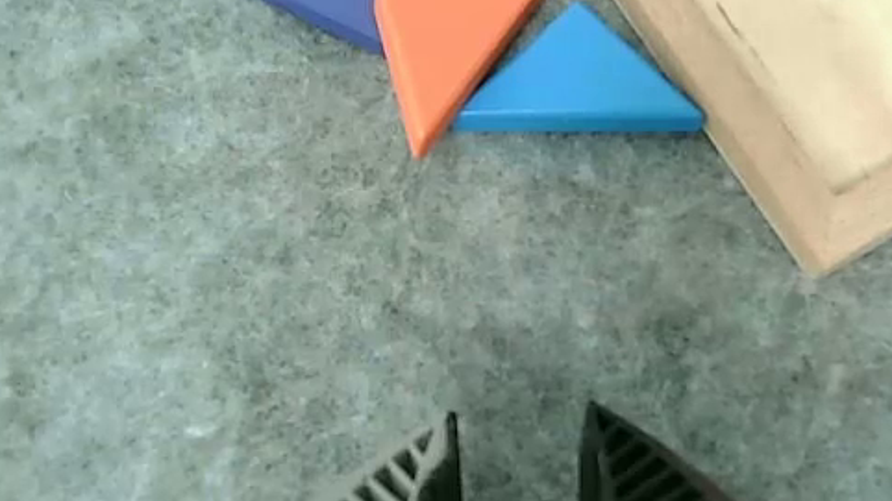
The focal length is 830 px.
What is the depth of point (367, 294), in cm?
15.7
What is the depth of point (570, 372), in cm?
15.1
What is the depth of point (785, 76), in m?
0.158
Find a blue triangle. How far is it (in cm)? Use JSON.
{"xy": [570, 78], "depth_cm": 15.5}
